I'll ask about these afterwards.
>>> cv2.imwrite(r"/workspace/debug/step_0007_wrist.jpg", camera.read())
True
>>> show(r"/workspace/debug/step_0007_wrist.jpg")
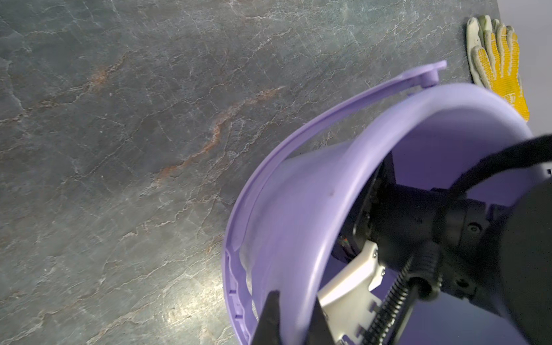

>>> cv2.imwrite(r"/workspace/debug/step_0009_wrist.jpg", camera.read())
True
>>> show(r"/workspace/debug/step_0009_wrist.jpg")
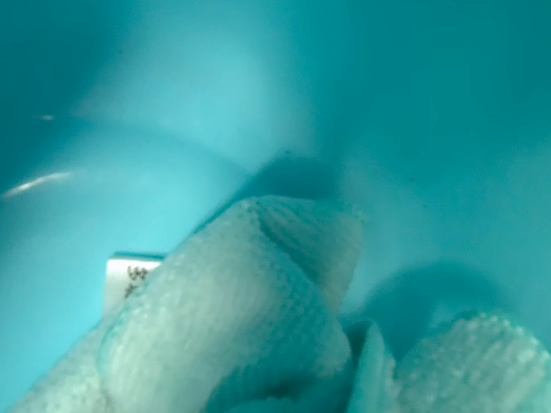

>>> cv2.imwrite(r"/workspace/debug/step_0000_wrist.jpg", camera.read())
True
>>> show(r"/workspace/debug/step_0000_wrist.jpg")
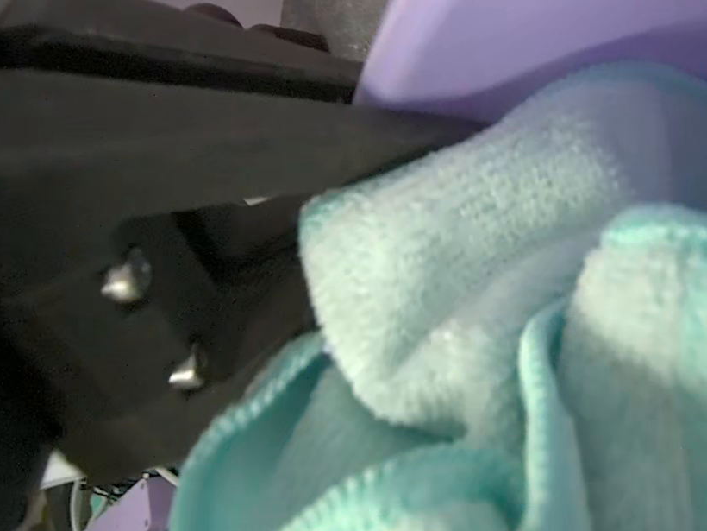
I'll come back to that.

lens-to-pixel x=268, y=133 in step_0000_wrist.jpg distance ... 0.08 meters
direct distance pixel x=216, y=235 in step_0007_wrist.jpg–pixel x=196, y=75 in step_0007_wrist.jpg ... 0.16 meters
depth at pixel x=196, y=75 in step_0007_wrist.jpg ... 0.25 meters
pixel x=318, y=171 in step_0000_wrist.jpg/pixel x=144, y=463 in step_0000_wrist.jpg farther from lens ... pixel x=144, y=463 in step_0000_wrist.jpg
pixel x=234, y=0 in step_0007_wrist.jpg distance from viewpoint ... 0.26 meters
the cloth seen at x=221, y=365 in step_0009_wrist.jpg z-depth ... 0.08 meters
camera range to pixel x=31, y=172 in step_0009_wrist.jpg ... 0.10 meters
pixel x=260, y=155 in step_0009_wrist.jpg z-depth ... 0.09 meters
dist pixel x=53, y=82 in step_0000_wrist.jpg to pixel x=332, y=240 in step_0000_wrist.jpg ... 0.05 meters
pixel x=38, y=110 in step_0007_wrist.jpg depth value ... 0.20 meters
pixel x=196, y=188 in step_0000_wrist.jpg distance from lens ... 0.08 meters
